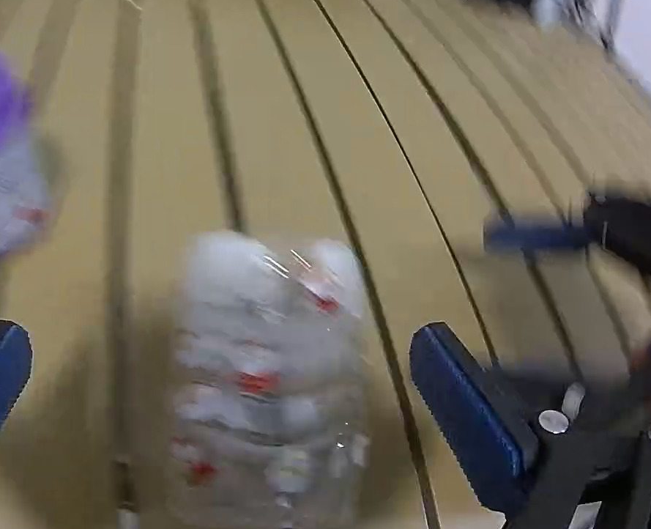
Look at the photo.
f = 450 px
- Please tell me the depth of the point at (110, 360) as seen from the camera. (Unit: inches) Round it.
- Estimated at 7 in.
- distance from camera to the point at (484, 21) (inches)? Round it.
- Roughly 18 in from the viewpoint.
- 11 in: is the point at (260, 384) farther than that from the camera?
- no
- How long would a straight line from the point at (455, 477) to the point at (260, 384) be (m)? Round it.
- About 0.10 m apart.
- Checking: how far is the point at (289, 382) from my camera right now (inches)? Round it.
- 7 in.
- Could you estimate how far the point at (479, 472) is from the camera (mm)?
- Approximately 79 mm.
